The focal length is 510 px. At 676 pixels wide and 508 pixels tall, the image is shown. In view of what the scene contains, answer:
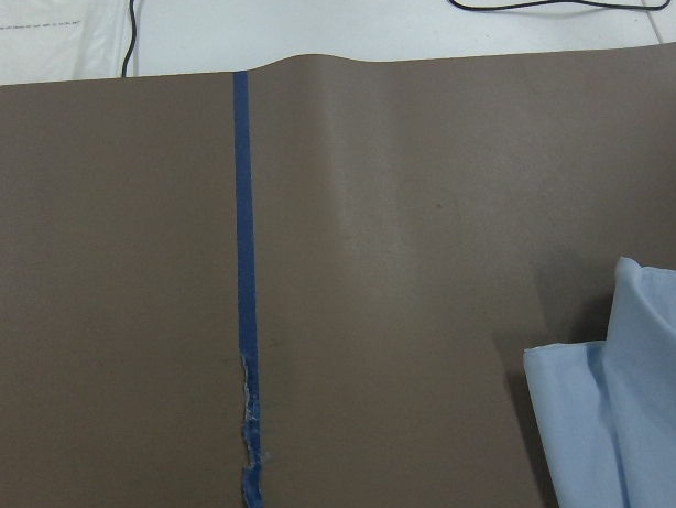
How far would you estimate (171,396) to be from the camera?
27.7 centimetres

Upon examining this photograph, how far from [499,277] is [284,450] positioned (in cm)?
15.8

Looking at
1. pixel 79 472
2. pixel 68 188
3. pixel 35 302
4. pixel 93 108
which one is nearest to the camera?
pixel 79 472

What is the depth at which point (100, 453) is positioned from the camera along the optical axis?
265mm

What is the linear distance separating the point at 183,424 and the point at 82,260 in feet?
0.384

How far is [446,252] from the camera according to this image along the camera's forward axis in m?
0.312

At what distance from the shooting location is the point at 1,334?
28.8 centimetres

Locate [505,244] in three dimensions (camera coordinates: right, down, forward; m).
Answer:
(0.103, -0.006, 0.315)

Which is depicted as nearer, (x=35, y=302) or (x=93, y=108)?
(x=35, y=302)

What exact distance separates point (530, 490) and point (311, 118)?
0.258 metres

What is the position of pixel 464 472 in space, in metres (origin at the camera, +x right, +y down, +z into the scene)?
(0.066, 0.114, 0.267)

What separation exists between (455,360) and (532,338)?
4.8cm

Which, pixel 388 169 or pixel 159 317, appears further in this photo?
pixel 388 169

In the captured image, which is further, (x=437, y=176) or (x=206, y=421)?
(x=437, y=176)

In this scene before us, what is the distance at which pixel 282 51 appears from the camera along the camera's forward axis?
0.507 metres

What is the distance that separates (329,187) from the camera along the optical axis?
12.85 inches

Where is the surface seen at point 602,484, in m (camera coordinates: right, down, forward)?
(0.133, 0.116, 0.257)

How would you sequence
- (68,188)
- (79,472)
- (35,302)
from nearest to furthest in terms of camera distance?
(79,472), (35,302), (68,188)

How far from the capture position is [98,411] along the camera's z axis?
0.896 feet

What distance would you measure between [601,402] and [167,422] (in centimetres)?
22.9

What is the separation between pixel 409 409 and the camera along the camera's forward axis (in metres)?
0.277

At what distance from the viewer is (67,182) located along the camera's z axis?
1.068 feet

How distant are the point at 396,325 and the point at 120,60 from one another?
38.8cm
